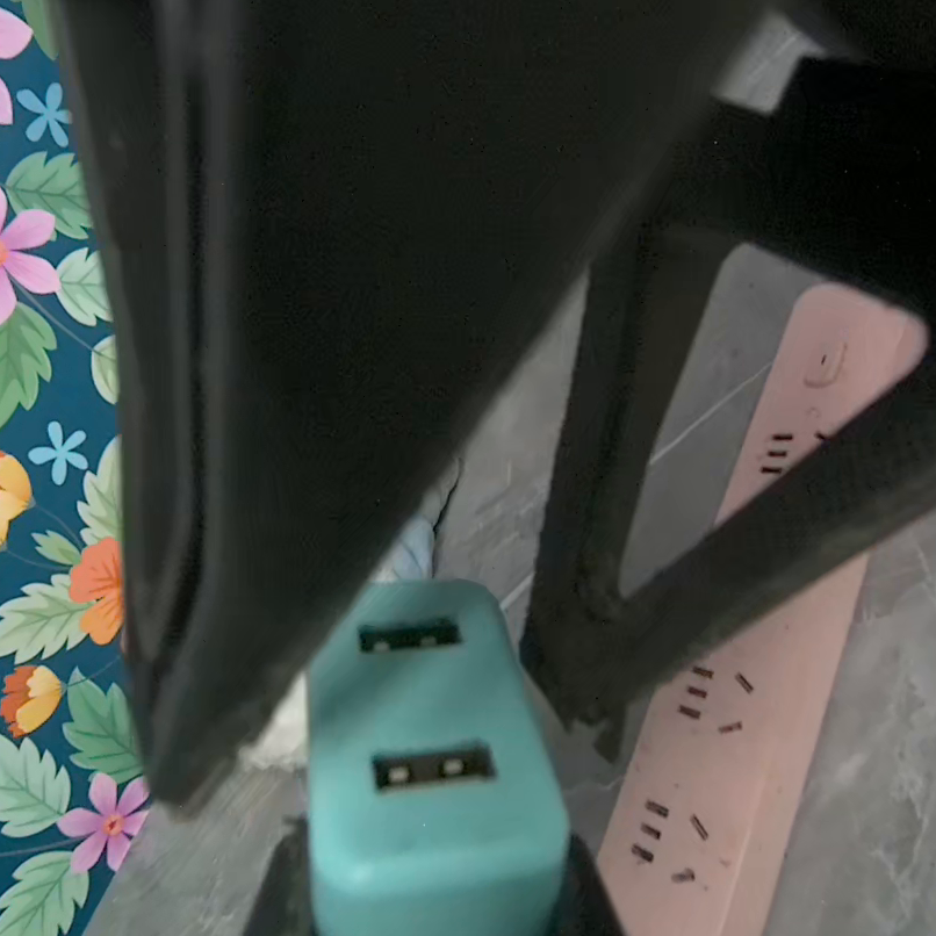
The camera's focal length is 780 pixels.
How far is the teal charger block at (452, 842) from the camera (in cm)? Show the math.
Physical size: about 2.8 cm
Edge pixels: (309, 851), (568, 836)
Size in pixels = sqrt((568 - 309)^2 + (851 - 836)^2) = 259 px
Depth = focal length * physical size / size in pixels = 780 * 2.8 / 259 = 8.4 cm
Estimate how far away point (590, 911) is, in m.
0.079
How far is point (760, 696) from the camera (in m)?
0.238
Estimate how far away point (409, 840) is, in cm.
8.3
